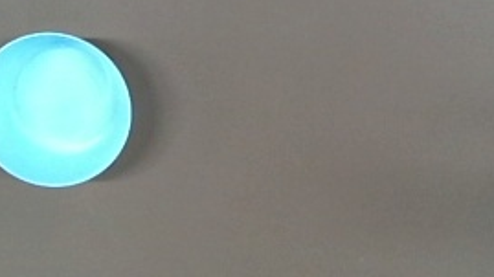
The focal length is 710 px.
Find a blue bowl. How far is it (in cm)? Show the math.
Pixel: (52, 101)
Opposite edges: (52, 33), (52, 186)
Size in the image = 186 - 33 = 153 px
Actual size ≈ 11.8 cm
Depth = focal length · actual size / size in the image = 710 · 11.8 / 153 = 54.8 cm
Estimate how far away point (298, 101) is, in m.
0.575
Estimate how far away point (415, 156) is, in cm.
58.1
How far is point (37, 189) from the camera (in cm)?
58.6
